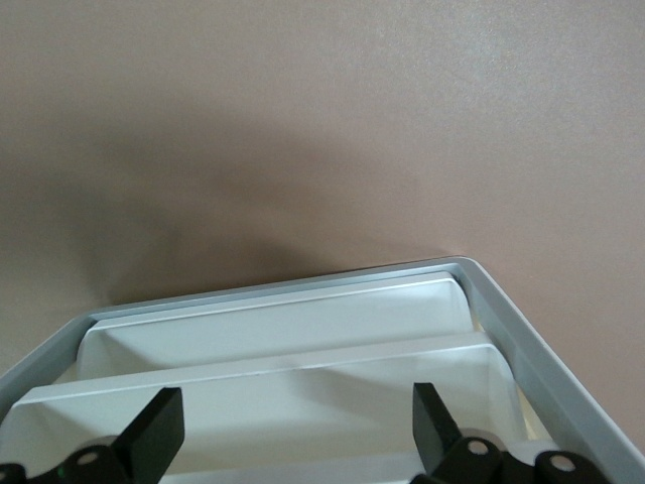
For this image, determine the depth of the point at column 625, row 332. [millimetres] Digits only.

278

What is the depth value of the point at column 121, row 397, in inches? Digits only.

7.9

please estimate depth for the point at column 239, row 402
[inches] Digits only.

7.8

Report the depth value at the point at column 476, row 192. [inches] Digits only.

9.7

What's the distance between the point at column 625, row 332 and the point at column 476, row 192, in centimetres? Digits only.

15.7

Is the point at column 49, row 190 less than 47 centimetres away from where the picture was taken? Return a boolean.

True

